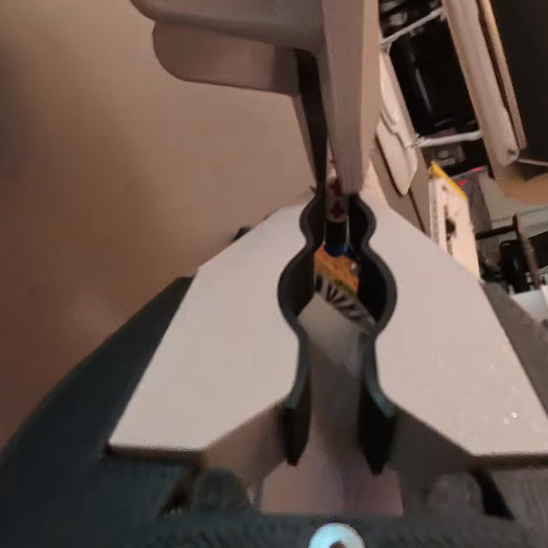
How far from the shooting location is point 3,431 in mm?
152

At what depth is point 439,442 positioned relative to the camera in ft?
0.214

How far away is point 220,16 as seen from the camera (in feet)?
0.361

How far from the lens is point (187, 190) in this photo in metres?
0.238

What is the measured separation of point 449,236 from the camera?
328 mm

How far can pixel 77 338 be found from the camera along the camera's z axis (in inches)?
6.94

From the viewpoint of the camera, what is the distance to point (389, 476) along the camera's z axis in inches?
14.14

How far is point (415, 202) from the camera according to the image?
630 mm
